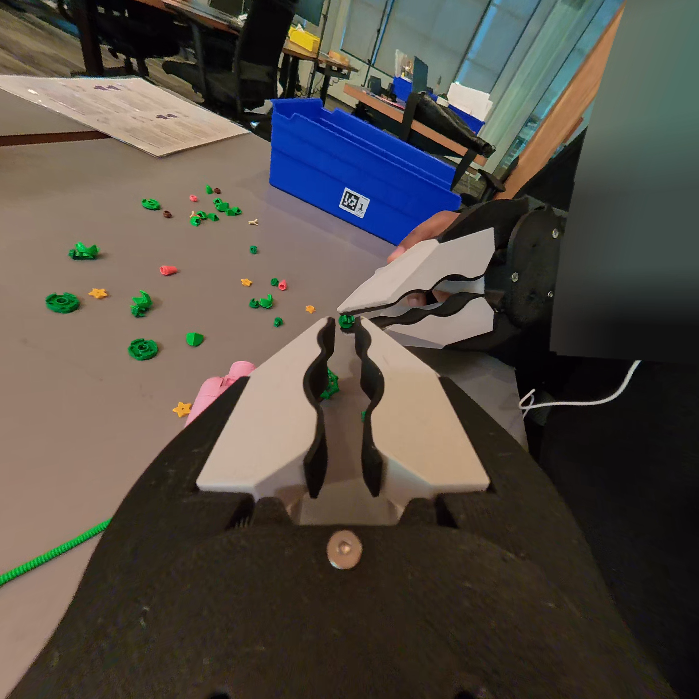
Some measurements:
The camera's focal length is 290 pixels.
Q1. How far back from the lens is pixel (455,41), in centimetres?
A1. 478.6 centimetres.

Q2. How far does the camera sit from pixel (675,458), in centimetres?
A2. 16.3 centimetres.

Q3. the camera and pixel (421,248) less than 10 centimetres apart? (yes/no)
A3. No.

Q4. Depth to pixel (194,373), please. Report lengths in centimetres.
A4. 20.0 centimetres.

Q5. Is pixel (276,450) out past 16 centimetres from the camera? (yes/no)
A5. No.

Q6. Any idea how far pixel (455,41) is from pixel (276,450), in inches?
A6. 280.8 inches.

